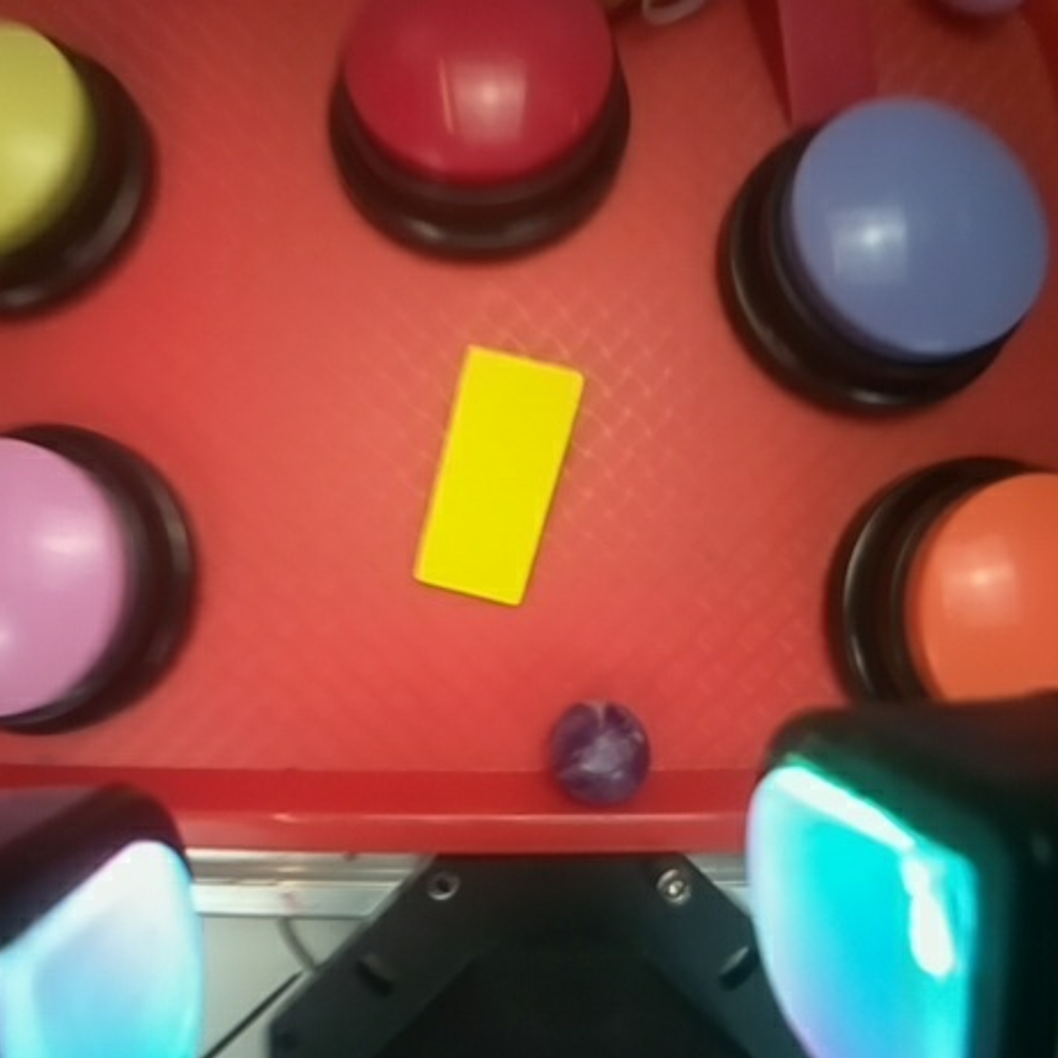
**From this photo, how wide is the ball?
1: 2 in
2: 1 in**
2

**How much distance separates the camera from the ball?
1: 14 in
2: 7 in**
2

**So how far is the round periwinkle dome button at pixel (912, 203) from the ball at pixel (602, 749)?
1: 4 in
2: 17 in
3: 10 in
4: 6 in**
4

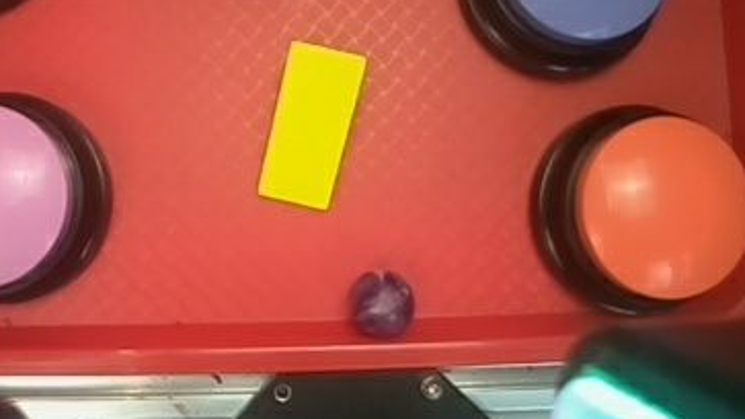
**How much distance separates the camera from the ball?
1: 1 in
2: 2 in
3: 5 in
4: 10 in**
4

